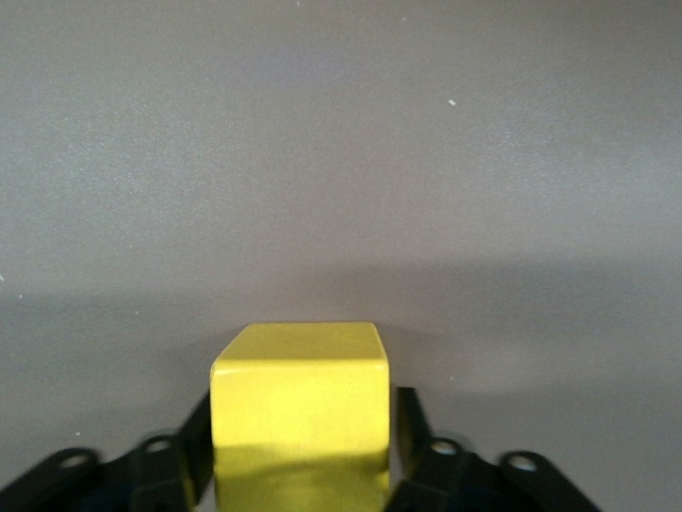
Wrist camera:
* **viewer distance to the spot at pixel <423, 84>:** 15.4 centimeters
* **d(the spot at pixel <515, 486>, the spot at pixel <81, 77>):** 19.1 centimeters
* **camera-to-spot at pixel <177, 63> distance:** 15.1 centimeters
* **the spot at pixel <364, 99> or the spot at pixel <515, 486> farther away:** the spot at pixel <364, 99>
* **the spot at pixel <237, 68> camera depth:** 15.2 centimeters
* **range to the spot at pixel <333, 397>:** 11.5 centimeters
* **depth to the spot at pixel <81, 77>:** 15.0 centimeters
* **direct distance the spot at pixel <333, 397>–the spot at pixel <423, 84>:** 11.6 centimeters
